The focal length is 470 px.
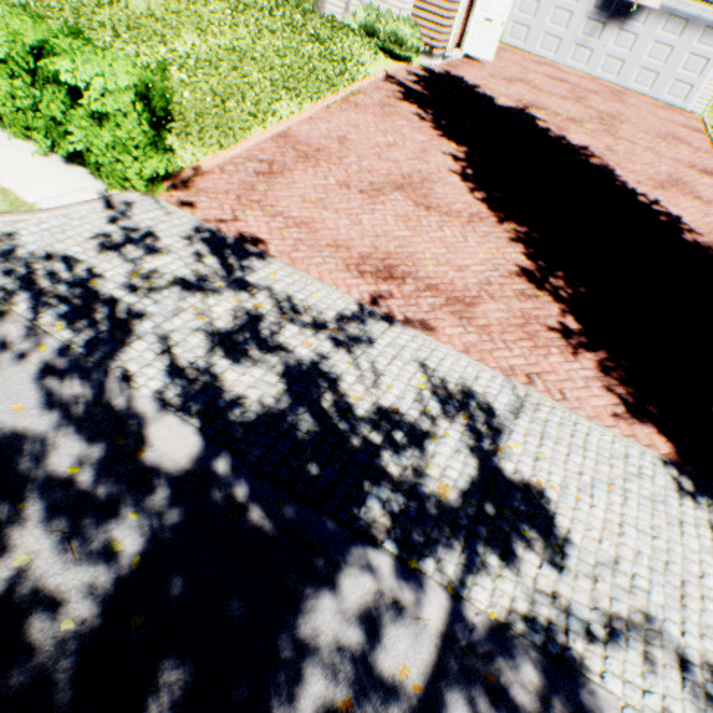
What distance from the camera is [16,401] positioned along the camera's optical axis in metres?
4.63

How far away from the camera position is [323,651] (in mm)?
3498

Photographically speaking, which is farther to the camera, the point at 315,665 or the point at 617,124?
the point at 617,124

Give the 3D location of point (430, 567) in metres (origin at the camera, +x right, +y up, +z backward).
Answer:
(0.68, -1.94, -4.17)

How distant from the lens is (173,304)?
610cm

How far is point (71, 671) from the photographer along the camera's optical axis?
3138 millimetres

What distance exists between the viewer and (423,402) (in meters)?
5.73

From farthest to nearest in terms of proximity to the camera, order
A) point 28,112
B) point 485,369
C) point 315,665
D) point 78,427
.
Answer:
point 28,112
point 485,369
point 78,427
point 315,665

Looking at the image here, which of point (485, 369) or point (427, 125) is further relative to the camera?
point (427, 125)

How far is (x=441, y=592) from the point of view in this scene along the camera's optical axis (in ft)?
13.2

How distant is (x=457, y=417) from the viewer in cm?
566

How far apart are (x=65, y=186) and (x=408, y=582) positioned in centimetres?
761

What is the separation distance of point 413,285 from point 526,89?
12.7 meters

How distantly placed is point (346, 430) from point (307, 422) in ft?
1.45

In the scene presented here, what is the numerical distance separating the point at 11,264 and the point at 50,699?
5.08 metres

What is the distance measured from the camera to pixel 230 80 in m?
11.7

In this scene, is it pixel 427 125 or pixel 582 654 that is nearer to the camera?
pixel 582 654

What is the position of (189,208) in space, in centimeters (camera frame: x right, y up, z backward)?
(-276, 243, -813)

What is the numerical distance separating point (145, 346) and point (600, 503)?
17.9 ft

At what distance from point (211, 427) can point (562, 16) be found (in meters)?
24.4

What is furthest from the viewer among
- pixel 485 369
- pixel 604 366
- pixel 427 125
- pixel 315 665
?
pixel 427 125

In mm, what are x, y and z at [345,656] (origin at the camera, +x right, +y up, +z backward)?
(-83, -2321, -3502)

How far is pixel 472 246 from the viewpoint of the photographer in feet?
28.5
